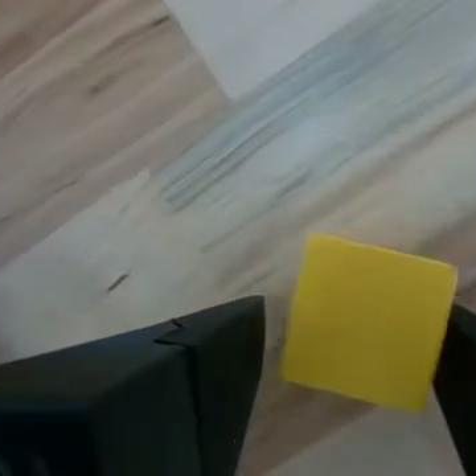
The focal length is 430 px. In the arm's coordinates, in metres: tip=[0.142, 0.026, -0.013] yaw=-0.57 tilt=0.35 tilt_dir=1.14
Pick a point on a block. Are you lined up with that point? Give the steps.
Block: at (373, 296)
Going straight down, the gripper lands at: (342, 316)
Error right in the image ≈ 0.005 m
Error up in the image ≈ 0.008 m
Image right, in the arm's axes = (cos(yaw), sin(yaw)) = (cos(-0.57), sin(-0.57)) = (0.842, -0.540)
Image up, in the arm's axes = (-sin(yaw), cos(yaw)) = (0.540, 0.842)
Move = error right · image right + error up · image up = 0.005 · (0.842, -0.540) + 0.008 · (0.540, 0.842) = (0.009, 0.004) m
Goal = tip + move = (0.142, 0.026) + (0.009, 0.004) = (0.151, 0.030) m
Distance to move = √(0.009² + 0.004²) = 0.010 m
Lined up (within 0.02 m)? 0.010 < 0.02, so yes
